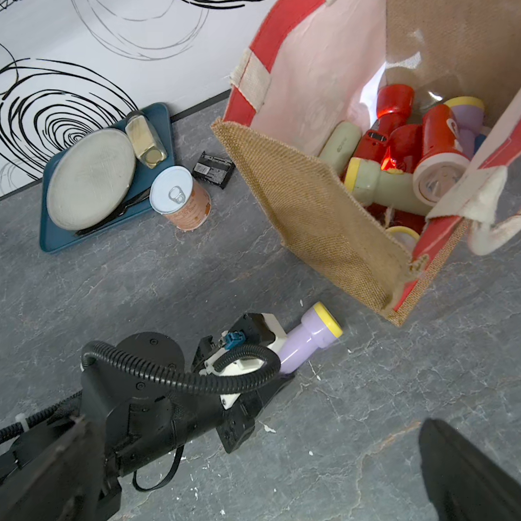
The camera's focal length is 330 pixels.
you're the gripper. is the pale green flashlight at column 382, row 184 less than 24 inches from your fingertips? yes
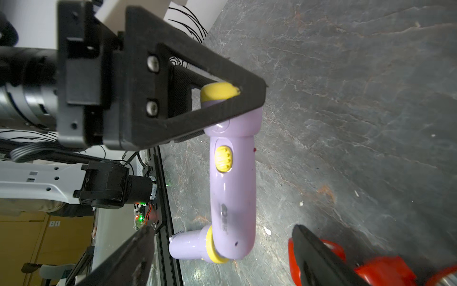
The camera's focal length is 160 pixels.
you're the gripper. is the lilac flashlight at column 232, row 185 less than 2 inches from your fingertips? yes
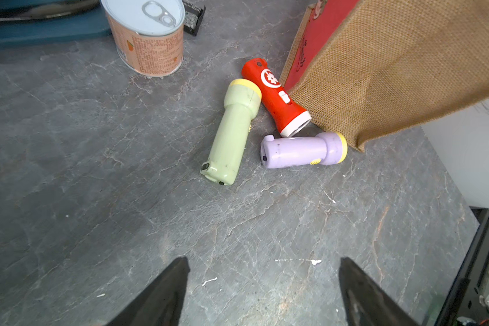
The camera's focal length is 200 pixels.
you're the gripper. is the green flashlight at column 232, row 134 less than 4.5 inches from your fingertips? no
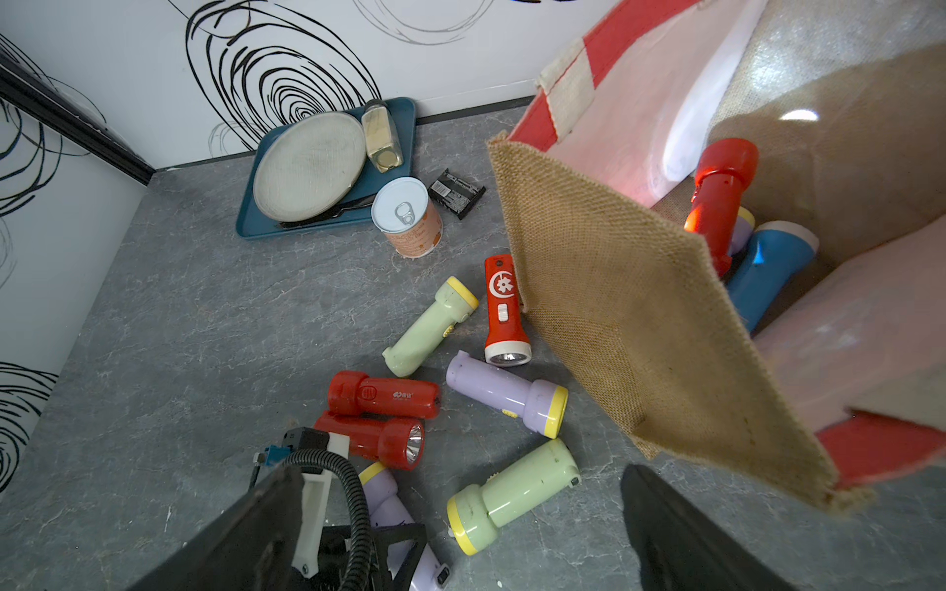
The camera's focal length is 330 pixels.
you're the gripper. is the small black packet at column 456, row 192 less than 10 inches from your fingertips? no
